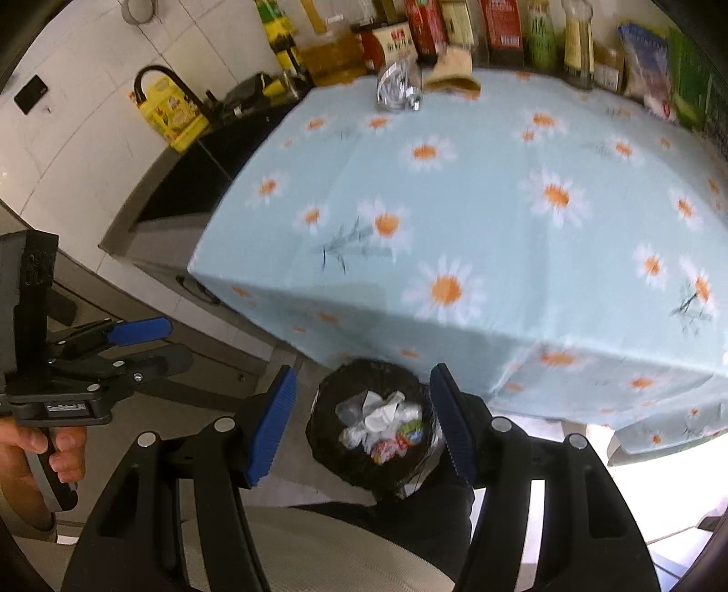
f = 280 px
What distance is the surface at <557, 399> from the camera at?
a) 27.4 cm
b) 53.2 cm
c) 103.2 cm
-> a) 27.4 cm
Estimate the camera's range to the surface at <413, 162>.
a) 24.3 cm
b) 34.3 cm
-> a) 24.3 cm
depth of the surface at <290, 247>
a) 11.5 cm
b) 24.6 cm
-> b) 24.6 cm
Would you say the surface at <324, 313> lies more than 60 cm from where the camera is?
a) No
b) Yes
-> a) No
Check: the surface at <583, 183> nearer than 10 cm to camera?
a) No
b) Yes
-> a) No
